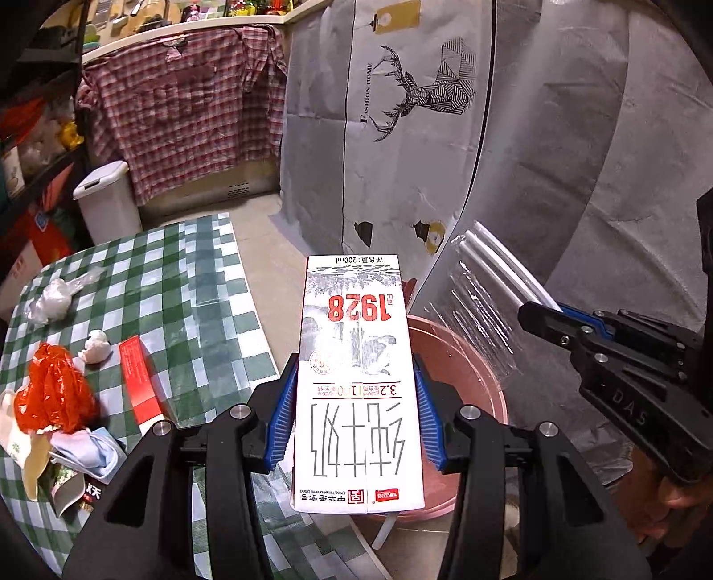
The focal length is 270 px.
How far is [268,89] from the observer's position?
790 millimetres

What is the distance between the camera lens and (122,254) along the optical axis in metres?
0.32

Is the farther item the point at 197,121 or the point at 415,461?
the point at 197,121

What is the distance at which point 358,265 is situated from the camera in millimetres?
134

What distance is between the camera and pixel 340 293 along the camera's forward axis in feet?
0.41

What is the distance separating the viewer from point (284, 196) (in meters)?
1.01

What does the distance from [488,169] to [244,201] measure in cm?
109.7

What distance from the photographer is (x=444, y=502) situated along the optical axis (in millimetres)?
191

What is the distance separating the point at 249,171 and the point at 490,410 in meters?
1.19

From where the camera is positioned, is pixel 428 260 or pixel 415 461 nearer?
pixel 415 461

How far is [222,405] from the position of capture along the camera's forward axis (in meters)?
0.20

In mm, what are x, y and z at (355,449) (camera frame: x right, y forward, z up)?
(0, 83, -54)

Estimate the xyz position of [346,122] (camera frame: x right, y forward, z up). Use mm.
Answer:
(-23, 501, 355)

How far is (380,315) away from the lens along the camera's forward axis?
11.8cm

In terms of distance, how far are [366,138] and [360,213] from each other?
0.17 m

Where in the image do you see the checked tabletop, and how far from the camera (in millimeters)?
[187, 286], 293 millimeters

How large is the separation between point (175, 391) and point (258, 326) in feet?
0.36

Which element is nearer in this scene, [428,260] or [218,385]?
[218,385]
